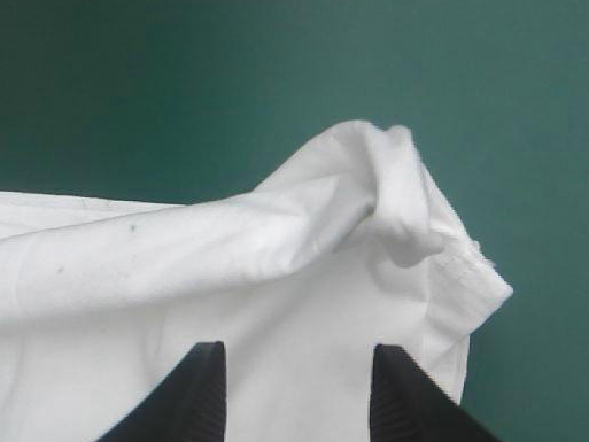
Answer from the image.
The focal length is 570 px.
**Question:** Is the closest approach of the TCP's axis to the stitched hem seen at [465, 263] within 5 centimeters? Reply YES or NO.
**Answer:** NO

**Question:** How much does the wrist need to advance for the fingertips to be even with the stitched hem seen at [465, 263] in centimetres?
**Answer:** 9.2 centimeters

